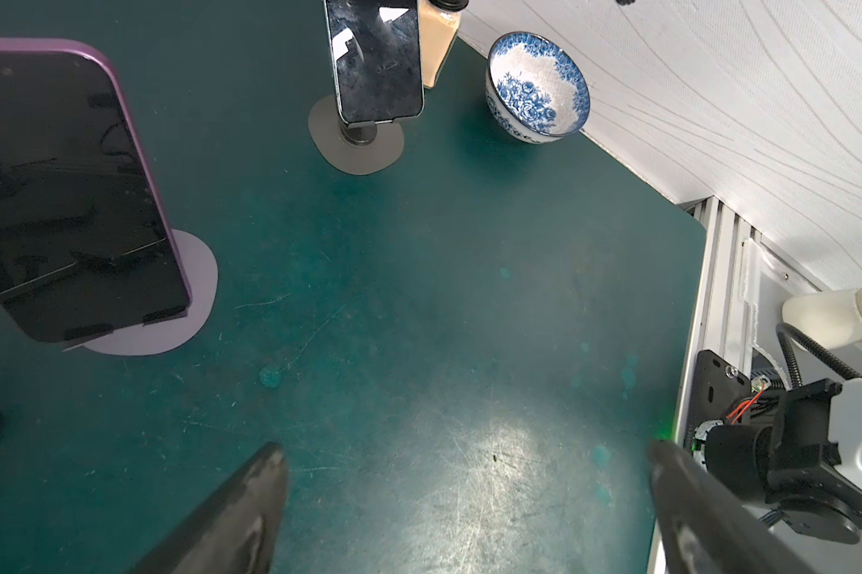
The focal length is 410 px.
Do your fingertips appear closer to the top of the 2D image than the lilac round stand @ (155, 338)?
no
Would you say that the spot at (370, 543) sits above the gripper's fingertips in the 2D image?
no
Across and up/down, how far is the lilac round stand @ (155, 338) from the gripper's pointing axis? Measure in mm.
left by 203 mm; down by 90 mm
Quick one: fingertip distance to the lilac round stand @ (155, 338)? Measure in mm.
270 mm
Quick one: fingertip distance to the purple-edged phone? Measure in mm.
196 mm
